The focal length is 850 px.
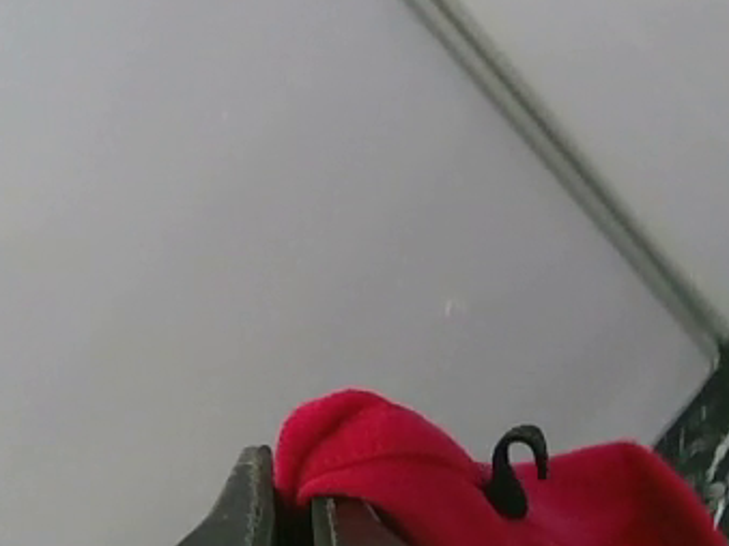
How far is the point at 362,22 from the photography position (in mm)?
819

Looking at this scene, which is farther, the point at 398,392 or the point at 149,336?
the point at 398,392

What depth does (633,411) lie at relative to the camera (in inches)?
39.00

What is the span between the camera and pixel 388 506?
0.117m

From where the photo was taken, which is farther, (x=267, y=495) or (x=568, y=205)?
(x=568, y=205)

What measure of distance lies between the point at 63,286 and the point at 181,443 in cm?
19.0

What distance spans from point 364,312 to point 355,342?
0.104ft

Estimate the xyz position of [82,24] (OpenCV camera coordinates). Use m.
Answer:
(-0.244, -0.214, 0.733)

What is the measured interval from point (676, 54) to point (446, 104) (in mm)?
249

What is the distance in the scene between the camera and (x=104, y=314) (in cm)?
76.6

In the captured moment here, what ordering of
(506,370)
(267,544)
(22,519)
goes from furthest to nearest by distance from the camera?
(506,370) > (22,519) > (267,544)

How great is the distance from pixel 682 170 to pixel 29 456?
2.153ft

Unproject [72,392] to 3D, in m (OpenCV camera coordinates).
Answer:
(-0.273, 0.111, 0.763)

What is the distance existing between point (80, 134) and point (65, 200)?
2.37 inches

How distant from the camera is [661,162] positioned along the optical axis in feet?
2.645

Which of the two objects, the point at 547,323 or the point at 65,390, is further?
the point at 547,323

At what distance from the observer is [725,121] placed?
68.8cm

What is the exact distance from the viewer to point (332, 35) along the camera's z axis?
0.811m

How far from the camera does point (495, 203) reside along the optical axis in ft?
2.937

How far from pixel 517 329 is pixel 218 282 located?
1.090 feet

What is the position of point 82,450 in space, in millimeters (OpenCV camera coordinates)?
(-268, 168, 773)

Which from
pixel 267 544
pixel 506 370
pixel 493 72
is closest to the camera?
pixel 267 544

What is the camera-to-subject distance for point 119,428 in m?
0.783
